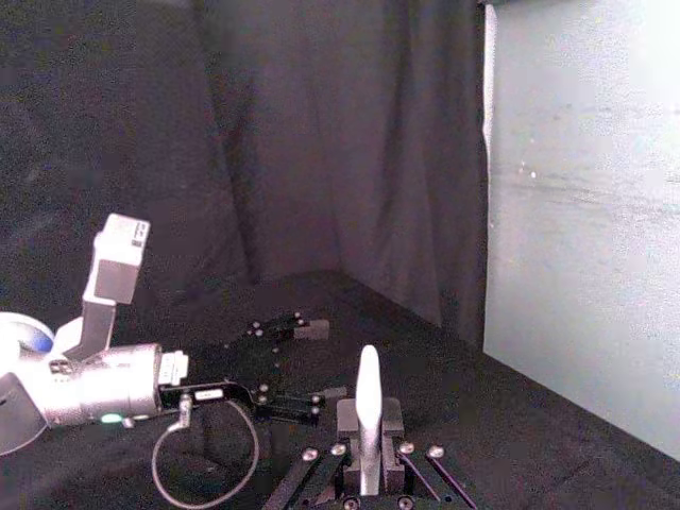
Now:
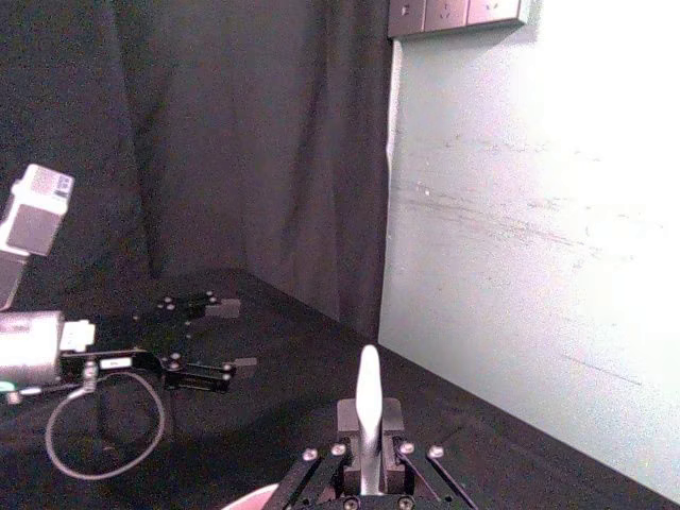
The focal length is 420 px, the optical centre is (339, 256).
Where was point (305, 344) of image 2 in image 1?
[401, 354]
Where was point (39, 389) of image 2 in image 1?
[147, 416]
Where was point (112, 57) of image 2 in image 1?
[197, 75]
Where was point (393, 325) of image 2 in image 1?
[500, 320]
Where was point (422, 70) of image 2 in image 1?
[519, 35]
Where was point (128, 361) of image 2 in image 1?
[219, 393]
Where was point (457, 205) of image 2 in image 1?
[571, 186]
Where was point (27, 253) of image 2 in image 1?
[113, 302]
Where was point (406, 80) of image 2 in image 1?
[502, 48]
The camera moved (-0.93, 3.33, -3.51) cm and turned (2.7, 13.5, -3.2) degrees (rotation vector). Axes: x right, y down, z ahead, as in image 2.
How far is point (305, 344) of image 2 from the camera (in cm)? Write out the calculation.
Match in image 1: (401, 354)
Lens distortion: small
Without the rotation = (401, 354) rotated by (-2.7, -13.5, 3.2) degrees = (296, 375)
Shift in y = 375 - 344 = 31 px
Pixels from centre = 375 - 256 = 119 px
Depth = (focal length · move down - pixels from centre · move ahead) / shift = (420 · 3.33 - 119 · (-3.51)) / 31 = (1398.6 - (-417.69)) / 31 = 1816.29 / 31 = 58.6 cm
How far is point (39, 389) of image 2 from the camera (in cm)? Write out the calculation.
Match in image 1: (147, 416)
Lens distortion: small
Without the rotation = (147, 416) rotated by (-2.7, -13.5, 3.2) degrees = (-8, 451)
Shift in y = 451 - 389 = 62 px
Pixels from centre = 451 - 256 = 195 px
Depth = (focal length · move down - pixels from centre · move ahead) / shift = (420 · 3.33 - 195 · (-3.51)) / 62 = (1398.6 - (-684.45)) / 62 = 2083.05 / 62 = 33.6 cm
